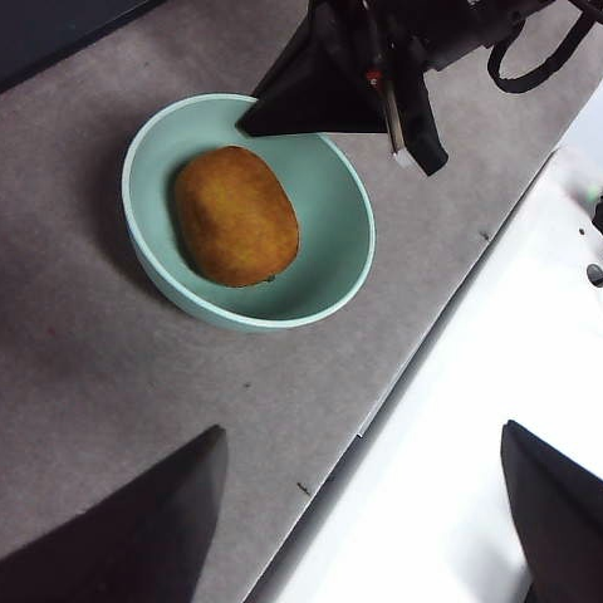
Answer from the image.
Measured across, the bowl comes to 11.9 centimeters.
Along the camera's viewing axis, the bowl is 30.9 centimeters out.
